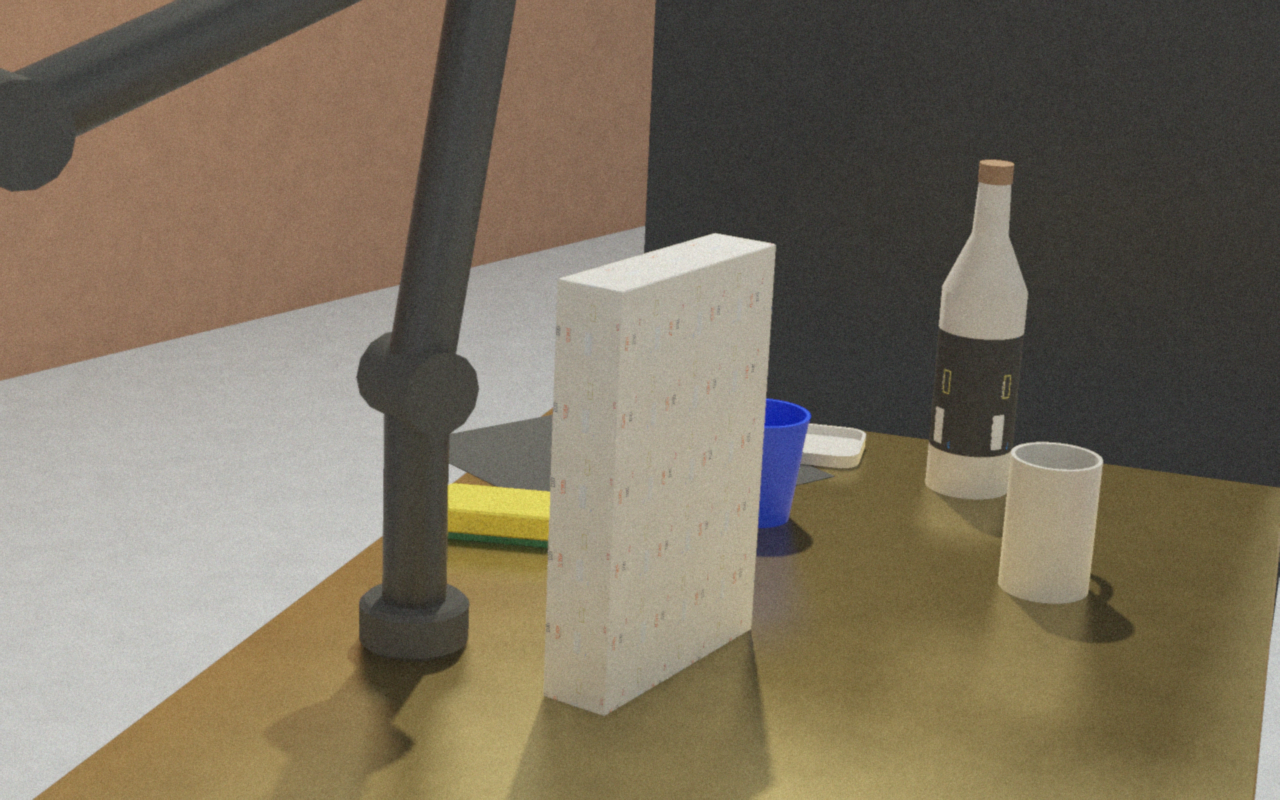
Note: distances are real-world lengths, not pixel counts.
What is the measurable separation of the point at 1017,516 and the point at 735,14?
82.7cm

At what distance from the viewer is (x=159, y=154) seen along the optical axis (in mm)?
4717

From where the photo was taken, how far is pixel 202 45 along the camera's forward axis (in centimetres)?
121.4

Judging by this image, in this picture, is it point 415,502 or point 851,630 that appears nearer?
point 415,502

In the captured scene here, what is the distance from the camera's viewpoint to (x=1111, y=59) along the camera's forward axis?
216.8 cm

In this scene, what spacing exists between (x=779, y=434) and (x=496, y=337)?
3.279 meters

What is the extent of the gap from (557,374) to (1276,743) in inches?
78.33

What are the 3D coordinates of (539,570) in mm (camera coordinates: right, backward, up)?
(-81, -1683, -137)

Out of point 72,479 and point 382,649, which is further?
point 72,479

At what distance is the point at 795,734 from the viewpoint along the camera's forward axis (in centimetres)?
141.5

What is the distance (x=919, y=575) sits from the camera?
171.0 cm

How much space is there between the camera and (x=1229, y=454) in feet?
7.338

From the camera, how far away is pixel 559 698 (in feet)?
4.746

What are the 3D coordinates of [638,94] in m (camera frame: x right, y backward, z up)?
(-0.004, -6.152, 0.897)

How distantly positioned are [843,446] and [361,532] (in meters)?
1.831

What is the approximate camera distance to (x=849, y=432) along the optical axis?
2046 millimetres

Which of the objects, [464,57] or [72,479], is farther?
[72,479]
